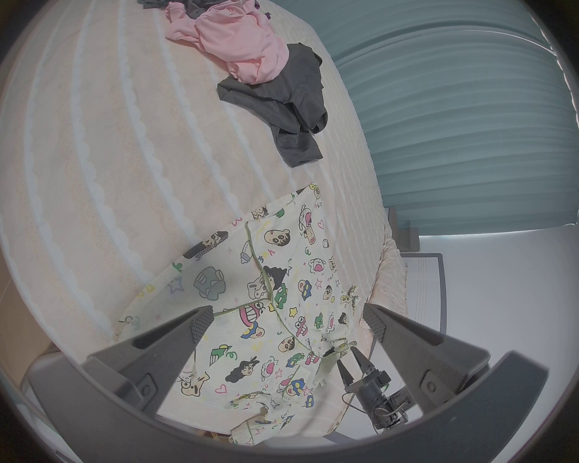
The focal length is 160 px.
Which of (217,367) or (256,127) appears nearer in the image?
(217,367)

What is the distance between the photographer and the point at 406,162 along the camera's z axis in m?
1.112

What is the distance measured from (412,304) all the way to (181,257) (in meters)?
1.289

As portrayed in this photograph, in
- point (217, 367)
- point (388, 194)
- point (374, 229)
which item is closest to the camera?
point (217, 367)

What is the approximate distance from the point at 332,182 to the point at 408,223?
1.483 metres

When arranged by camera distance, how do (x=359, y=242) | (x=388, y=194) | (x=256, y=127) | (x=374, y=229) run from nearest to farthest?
1. (x=256, y=127)
2. (x=359, y=242)
3. (x=374, y=229)
4. (x=388, y=194)

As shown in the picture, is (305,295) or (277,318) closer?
(277,318)

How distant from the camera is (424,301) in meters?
0.852

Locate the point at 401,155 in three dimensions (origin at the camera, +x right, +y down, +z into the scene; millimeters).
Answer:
(931, -626, 1103)

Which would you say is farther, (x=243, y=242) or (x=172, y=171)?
(x=243, y=242)

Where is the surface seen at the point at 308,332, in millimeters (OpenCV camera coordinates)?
(45, 240, 344)

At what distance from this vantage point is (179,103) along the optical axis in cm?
16.6

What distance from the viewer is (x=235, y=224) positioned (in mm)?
235

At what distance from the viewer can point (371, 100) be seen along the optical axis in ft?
3.181

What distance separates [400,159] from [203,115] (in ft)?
4.855

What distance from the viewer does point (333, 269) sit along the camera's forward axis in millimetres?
434

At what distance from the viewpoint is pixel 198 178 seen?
19.6 cm

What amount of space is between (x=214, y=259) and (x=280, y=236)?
0.400 ft

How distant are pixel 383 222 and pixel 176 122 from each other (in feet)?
3.945

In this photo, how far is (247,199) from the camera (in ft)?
0.834

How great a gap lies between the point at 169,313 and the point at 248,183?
22.0 centimetres

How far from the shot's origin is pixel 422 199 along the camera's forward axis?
1.222 meters

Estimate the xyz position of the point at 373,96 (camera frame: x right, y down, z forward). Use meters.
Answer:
(0.660, -1.056, 0.940)
